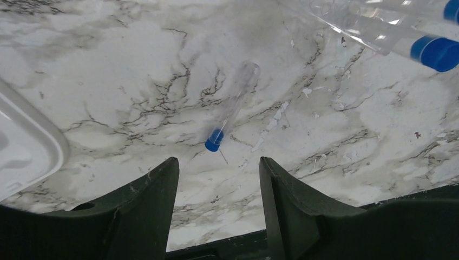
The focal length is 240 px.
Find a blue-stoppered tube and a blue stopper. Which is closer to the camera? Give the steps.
Blue-stoppered tube: pixel (247, 74), depth ≈ 18.8 cm
Blue stopper: pixel (434, 51), depth ≈ 10.2 cm
Depths: 10.2 < 18.8
Answer: blue stopper
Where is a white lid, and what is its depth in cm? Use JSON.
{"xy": [34, 145], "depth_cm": 19.4}
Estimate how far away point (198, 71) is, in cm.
18.4
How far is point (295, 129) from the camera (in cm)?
22.0
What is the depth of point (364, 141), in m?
0.232
